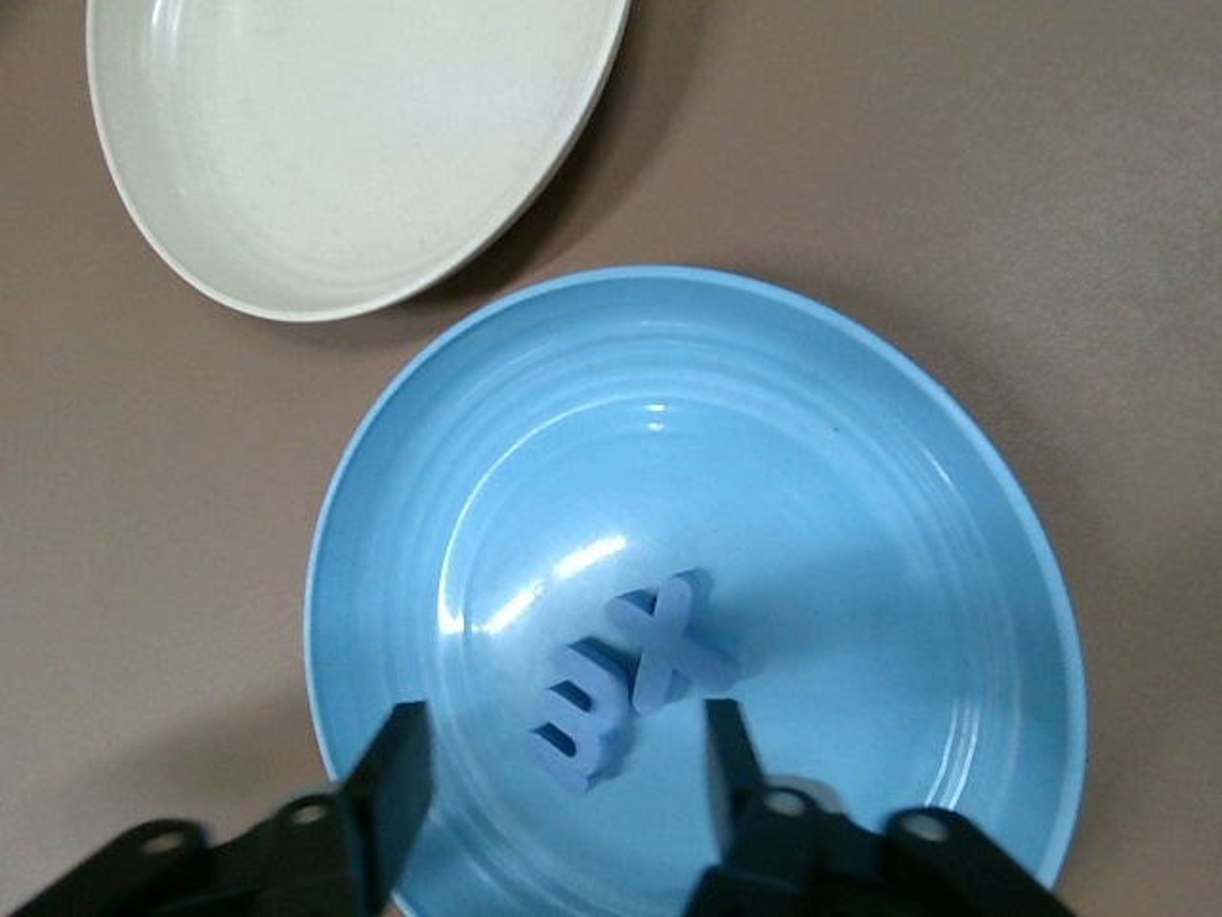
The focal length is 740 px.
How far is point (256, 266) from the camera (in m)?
0.228
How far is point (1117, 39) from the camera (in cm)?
16.0
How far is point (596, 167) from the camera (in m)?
0.205
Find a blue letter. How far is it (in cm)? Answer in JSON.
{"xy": [583, 717], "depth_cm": 19.8}
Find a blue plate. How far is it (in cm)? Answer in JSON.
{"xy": [842, 478], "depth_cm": 17.6}
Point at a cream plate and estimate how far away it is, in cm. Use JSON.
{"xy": [344, 136], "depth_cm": 23.0}
